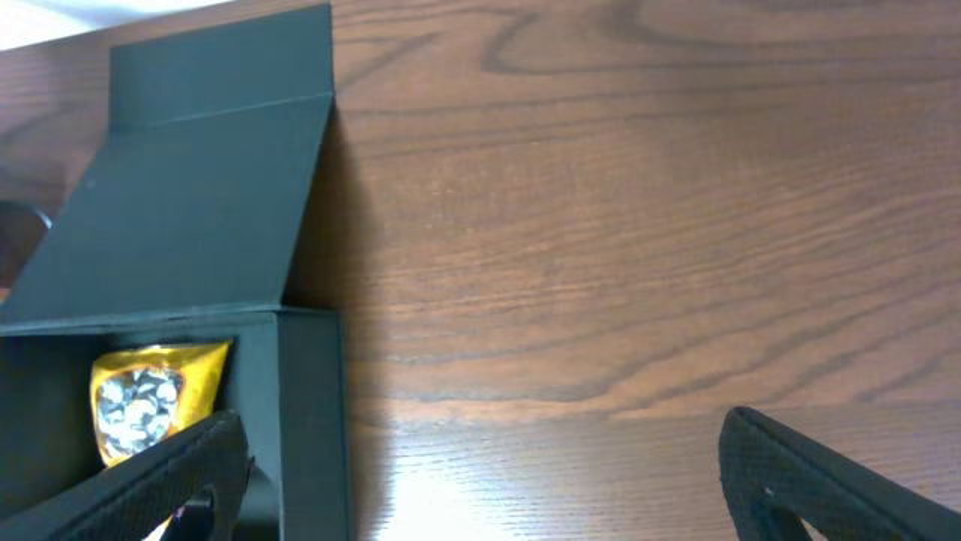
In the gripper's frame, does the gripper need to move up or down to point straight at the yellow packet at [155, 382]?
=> down
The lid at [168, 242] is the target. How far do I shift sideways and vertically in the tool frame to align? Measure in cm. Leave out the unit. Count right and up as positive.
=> (-20, -4)
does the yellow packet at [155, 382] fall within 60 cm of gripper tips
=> Yes.
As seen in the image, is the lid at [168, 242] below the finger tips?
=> No.
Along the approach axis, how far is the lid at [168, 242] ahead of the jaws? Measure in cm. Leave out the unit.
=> 22
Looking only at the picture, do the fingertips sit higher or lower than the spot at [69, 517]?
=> Higher.
